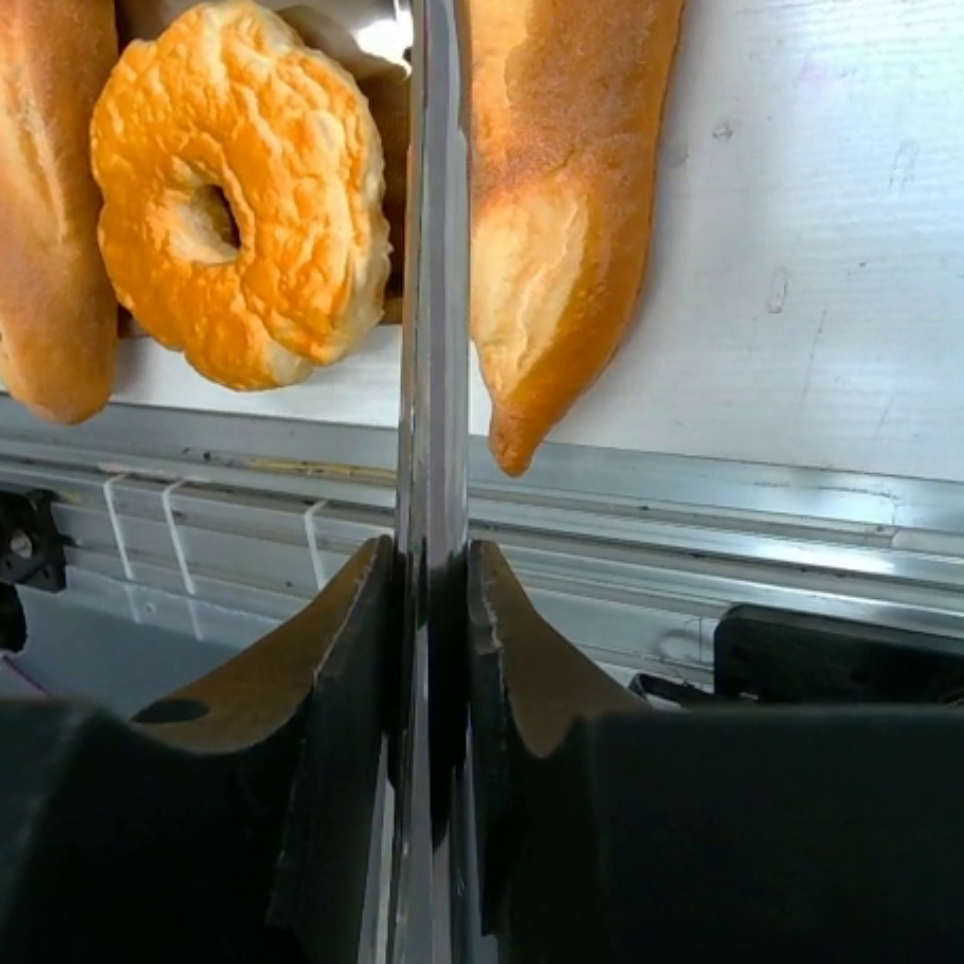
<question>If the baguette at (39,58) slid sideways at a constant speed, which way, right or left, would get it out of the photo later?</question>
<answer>right</answer>
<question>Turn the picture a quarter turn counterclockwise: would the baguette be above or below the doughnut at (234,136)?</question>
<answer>below</answer>
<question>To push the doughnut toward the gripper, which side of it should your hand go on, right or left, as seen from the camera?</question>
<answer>left</answer>
